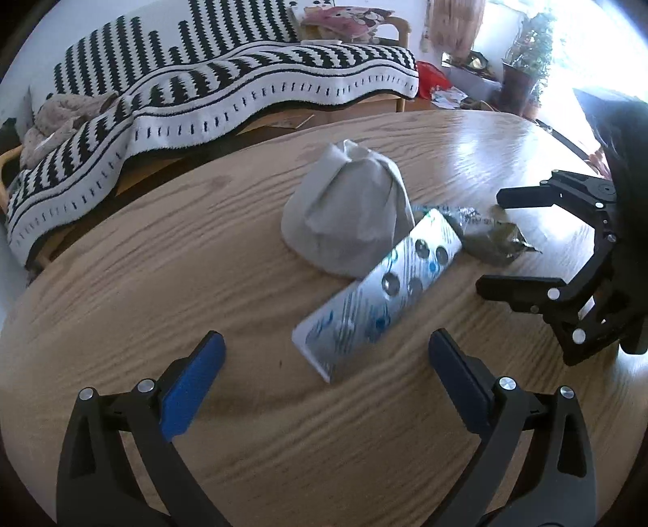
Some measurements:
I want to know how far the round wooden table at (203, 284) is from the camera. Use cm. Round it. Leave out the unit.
14
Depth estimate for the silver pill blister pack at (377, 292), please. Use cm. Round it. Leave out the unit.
10
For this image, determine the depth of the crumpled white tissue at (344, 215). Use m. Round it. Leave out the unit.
0.11
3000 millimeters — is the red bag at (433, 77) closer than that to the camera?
yes
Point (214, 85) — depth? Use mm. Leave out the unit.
482
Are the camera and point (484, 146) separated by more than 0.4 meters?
no
